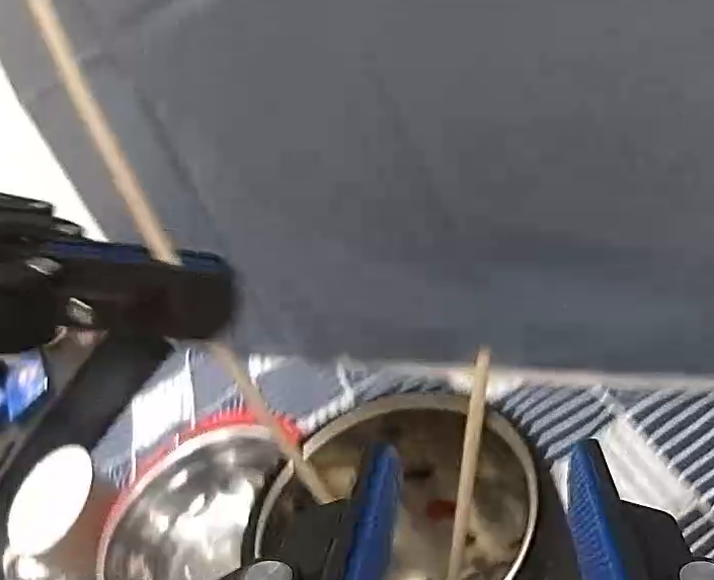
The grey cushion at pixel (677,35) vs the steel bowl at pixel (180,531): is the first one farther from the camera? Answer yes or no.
no
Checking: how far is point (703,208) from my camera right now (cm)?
26.6 centimeters
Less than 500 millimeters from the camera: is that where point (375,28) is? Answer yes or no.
yes
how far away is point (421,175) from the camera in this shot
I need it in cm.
33.9 centimeters
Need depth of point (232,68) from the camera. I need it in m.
0.350 meters
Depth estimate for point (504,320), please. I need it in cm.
38.9 centimeters
